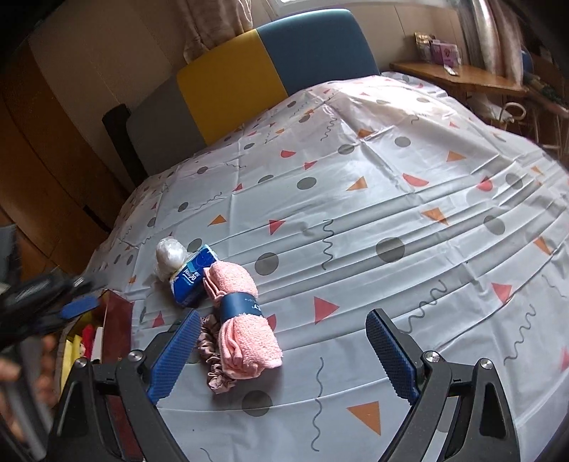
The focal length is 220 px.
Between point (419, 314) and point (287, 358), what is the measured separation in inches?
4.85

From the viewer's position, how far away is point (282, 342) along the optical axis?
0.192 metres

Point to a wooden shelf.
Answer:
[459,78]

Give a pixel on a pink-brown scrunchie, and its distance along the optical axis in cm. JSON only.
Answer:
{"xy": [213, 359], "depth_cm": 18.6}

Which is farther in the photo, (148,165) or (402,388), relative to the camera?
(148,165)

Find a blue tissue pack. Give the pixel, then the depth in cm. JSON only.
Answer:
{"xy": [192, 277], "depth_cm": 24.9}

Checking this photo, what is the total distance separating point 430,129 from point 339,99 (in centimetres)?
21.8

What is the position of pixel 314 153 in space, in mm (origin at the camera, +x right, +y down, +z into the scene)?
(56, -169, 364)

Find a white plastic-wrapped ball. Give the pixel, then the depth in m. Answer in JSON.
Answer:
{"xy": [171, 256], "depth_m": 0.261}

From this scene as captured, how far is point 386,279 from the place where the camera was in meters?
0.189

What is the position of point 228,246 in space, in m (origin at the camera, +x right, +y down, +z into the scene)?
(-0.076, -0.003, 0.299)

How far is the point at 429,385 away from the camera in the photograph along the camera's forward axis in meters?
0.050

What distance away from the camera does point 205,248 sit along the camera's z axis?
27.6 centimetres

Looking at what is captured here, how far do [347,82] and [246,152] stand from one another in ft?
1.113

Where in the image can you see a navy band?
[239, 305]

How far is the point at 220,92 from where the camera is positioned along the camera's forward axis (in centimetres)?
65.2

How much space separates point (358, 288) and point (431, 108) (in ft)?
1.268

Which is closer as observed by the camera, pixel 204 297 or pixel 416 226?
pixel 416 226

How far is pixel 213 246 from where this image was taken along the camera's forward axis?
1.020ft

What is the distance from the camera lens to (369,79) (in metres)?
0.449

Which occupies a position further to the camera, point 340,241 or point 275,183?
point 275,183

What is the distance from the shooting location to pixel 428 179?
0.232 metres
